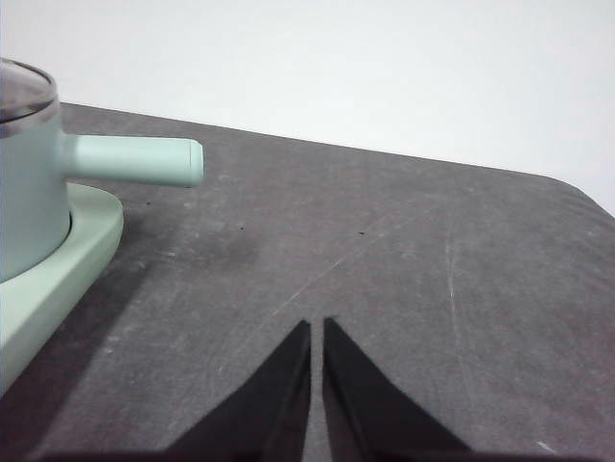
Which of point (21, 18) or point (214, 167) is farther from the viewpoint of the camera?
point (21, 18)

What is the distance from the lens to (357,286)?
382mm

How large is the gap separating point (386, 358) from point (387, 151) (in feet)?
1.57

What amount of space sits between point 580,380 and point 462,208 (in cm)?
28.2

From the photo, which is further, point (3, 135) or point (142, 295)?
point (142, 295)

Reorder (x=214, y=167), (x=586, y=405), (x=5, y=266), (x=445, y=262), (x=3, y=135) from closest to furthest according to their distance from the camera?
(x=3, y=135)
(x=5, y=266)
(x=586, y=405)
(x=445, y=262)
(x=214, y=167)

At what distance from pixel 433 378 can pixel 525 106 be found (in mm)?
546

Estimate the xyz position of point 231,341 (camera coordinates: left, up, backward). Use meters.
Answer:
(0.053, -0.077, -0.303)

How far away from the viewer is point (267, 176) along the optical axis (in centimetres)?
56.4

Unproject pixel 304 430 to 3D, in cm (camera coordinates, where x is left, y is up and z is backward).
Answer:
(0.1, -4.9, -10.8)

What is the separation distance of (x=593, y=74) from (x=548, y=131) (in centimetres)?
9.9

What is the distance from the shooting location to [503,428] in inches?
10.72

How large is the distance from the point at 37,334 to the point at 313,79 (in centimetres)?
55.1

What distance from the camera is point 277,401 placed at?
0.262 feet

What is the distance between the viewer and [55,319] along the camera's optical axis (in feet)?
0.83

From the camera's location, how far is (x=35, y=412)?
23.8cm

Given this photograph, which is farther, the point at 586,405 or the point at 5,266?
the point at 586,405

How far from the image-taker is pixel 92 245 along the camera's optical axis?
286 millimetres

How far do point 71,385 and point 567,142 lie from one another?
0.76 metres

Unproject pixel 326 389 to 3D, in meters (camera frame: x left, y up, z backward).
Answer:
(-0.005, -0.041, -0.113)

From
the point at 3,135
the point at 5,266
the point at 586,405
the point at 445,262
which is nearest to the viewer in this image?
the point at 3,135

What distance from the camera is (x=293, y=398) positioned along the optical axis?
0.09 m

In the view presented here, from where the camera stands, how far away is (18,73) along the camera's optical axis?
0.27 metres
